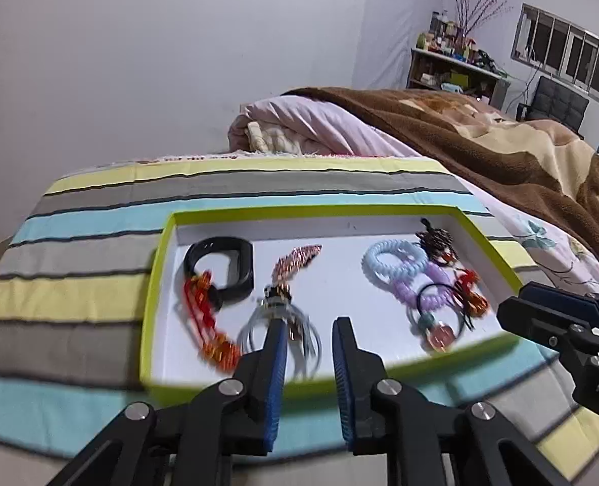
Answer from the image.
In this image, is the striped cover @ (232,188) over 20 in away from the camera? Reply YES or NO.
NO
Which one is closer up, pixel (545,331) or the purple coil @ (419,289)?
Pretty sure it's pixel (545,331).
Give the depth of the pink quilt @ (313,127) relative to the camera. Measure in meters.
Around 0.599 m.
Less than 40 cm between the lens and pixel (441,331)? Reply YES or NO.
YES
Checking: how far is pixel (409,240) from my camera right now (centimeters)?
Pixel (409,240) sits about 29.2 cm away.
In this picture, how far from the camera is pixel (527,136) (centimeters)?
I'd estimate 61.9 cm.
